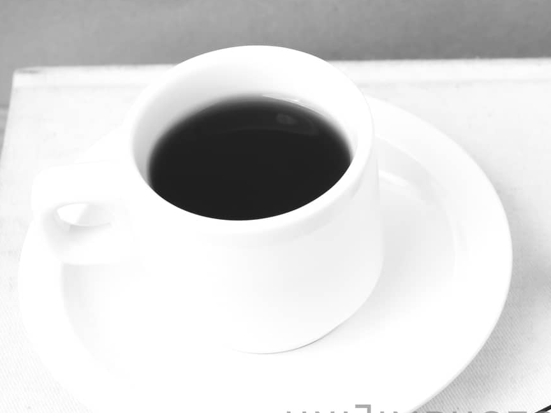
Q1. Quick one: the white fabric covered book located at (517, 368) nearer the lens than pixel (469, 38)? True or false?
A1. True.

Q2. Estimate the camera's range to the white coffee cup located at (233, 254). Reply in plain English.
A2. That's 16.4 inches.

Q3. So how far is the white fabric covered book located at (517, 368) from the white coffee cup located at (233, 254)? Reply in plain English.
A3. 3.5 inches or so.

Q4. Which is at less depth: pixel (317, 287) or pixel (531, 135)? Reply in plain English.
A4. Pixel (317, 287) is nearer the lens.

Q5. Tell me the distance from the viewpoint to the white saucer located at (316, 376). Reply in plain English.
A5. Maybe 17.7 inches.

Q6. The white saucer located at (316, 376) is how far from pixel (469, 38)? Reply in plain English.
A6. 6.2 inches

